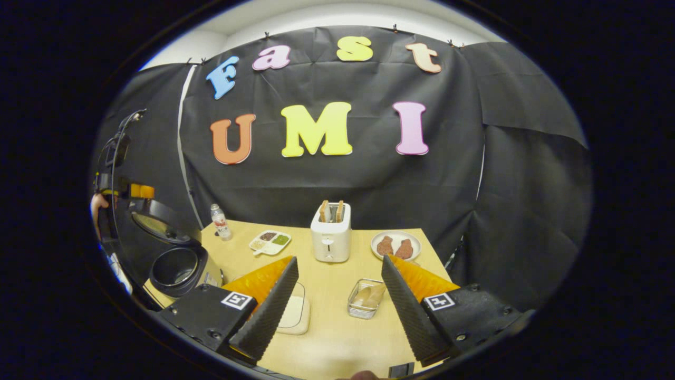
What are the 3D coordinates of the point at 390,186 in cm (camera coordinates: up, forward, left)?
(3.6, 80.7, -24.5)

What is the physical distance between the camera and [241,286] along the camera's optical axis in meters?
0.077

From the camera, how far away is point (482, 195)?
2.326 feet

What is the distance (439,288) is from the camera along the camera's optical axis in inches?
2.90

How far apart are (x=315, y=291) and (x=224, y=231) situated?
0.515 meters

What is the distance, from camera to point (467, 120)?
0.645m

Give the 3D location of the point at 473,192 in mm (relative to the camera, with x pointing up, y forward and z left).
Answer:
(5, 755, -759)

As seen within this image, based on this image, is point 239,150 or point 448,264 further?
point 448,264

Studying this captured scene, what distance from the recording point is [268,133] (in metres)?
0.761

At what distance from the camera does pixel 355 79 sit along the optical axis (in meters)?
0.668

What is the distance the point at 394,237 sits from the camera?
26.31 inches

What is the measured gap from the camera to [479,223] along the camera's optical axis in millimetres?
718

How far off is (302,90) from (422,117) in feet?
2.013

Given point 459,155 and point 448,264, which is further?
point 448,264

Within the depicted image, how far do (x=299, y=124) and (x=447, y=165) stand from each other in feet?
2.559

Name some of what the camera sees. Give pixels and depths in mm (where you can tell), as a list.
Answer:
- pale flat container (295, 312): 314 mm
- clear wire basket (366, 299)

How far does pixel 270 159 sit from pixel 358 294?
0.766 metres
